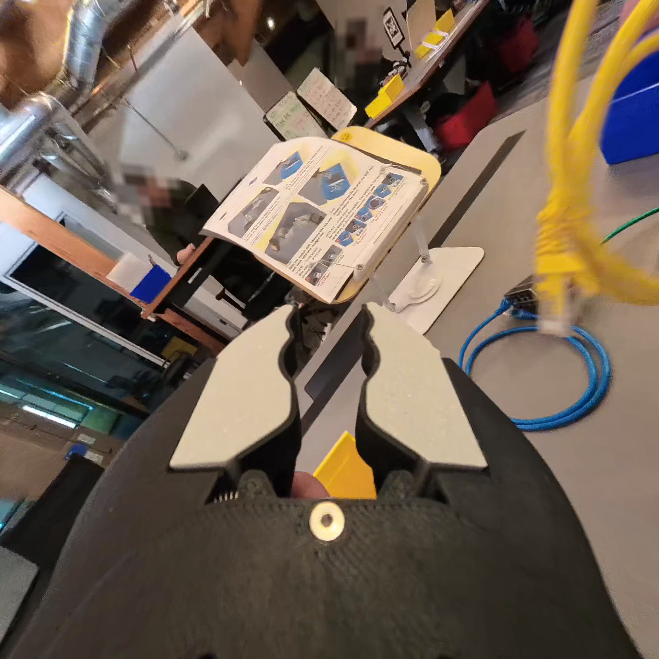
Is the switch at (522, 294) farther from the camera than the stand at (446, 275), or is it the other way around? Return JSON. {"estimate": "stand"}
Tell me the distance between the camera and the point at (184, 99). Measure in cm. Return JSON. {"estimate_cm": 377.0}
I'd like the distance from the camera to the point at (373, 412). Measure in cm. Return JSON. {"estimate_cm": 7.3}
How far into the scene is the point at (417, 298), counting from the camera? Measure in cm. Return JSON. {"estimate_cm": 57.4}
